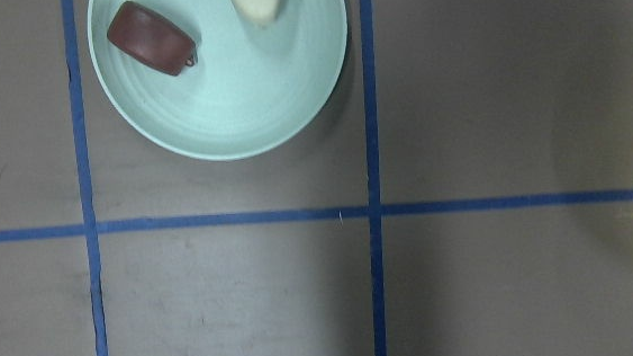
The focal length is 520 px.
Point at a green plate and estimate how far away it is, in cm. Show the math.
Position in the image: (258, 85)
Opposite edges: (89, 36), (345, 36)
Span in pixels = 345 - 89 = 256 px
True span ~ 19.9 cm
Distance = focal length * true span / span in pixels = 520 * 19.9 / 256 = 40.4 cm
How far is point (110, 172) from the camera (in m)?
0.437
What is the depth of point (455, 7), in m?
0.422
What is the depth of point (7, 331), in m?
0.452
